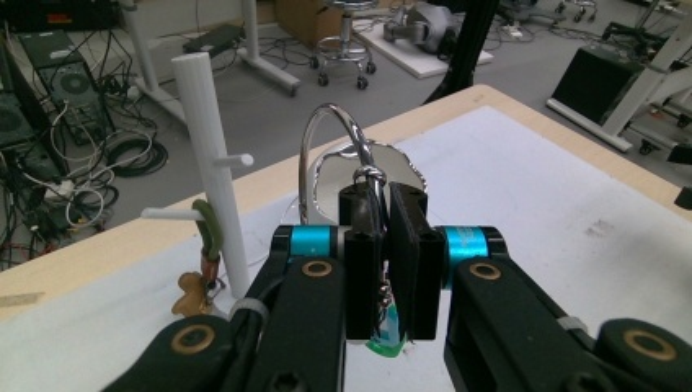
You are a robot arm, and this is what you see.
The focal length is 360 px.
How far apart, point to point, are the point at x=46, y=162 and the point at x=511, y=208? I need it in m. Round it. That's roughly 1.50 meters.
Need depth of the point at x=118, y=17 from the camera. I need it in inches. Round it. 88 inches.
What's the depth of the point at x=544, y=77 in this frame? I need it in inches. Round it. That's 95 inches.
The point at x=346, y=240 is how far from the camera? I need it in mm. Approximately 82 millimeters.
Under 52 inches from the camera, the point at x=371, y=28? No.
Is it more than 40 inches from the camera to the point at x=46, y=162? Yes.
